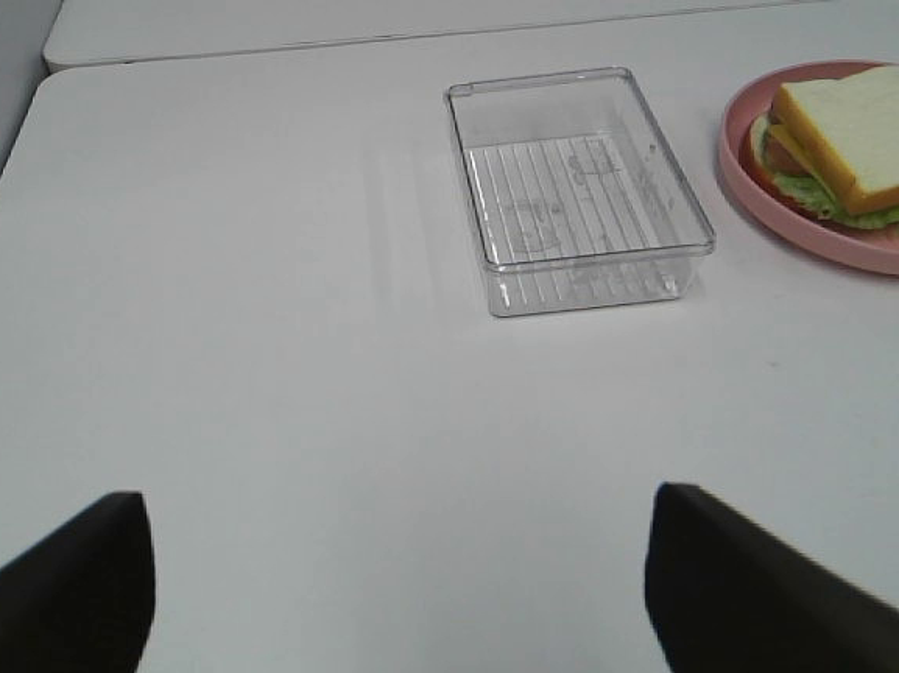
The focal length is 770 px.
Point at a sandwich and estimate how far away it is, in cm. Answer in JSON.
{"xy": [821, 151], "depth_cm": 49.3}
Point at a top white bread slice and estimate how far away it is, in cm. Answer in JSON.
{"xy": [845, 120], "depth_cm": 50.0}
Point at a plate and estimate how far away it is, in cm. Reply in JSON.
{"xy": [870, 250], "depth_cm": 46.5}
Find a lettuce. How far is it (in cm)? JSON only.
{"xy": [803, 190], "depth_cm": 50.6}
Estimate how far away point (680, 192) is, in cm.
47.6
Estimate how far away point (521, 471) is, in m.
0.403
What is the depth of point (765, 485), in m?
0.391
